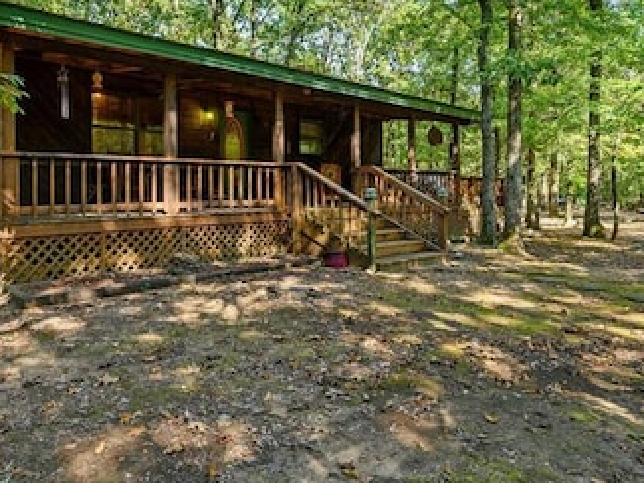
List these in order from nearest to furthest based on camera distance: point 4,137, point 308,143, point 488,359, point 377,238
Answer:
point 488,359
point 4,137
point 377,238
point 308,143

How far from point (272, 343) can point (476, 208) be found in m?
13.3

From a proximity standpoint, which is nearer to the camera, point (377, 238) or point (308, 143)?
point (377, 238)

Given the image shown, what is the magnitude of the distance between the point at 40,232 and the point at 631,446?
23.3 ft

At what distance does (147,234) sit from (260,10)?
59.1 feet

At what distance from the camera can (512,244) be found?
13.3 meters

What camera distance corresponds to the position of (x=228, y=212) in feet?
32.1

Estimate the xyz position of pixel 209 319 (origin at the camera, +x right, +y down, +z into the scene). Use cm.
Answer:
(-139, 92, 643)

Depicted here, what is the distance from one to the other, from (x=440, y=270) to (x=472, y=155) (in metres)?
26.3

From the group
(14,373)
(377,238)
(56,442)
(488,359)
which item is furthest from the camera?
(377,238)

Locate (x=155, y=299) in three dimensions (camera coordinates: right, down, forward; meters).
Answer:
(-2.31, 0.78, 7.19)

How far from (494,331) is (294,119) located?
31.4 ft

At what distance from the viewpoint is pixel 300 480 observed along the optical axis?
3291 mm

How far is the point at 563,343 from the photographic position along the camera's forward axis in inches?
244

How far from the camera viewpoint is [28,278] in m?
7.28

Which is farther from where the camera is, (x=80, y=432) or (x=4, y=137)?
(x=4, y=137)

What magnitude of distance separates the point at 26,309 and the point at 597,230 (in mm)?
16721

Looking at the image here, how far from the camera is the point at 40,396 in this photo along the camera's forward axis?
4.12 m

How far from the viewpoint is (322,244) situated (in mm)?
10654

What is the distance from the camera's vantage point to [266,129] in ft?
46.1

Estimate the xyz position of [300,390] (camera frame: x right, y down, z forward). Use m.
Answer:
(-0.21, 1.21, 4.54)

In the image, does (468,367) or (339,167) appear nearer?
(468,367)

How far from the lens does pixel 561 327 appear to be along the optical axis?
6.80m
